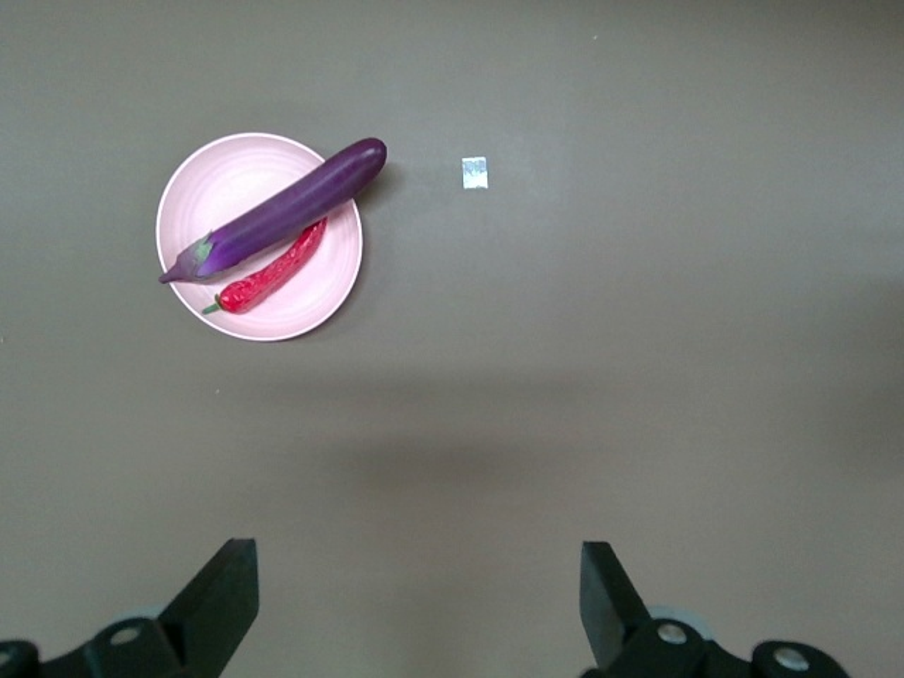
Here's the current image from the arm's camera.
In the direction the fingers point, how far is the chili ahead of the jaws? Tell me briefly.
Approximately 38.2 centimetres.
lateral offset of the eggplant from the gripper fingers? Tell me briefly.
Roughly 15.3 centimetres to the left for the eggplant.
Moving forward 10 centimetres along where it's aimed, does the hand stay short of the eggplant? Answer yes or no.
Yes.
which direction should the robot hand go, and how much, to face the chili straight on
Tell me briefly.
Roughly 16.7 centimetres to the left and 9.7 centimetres up.
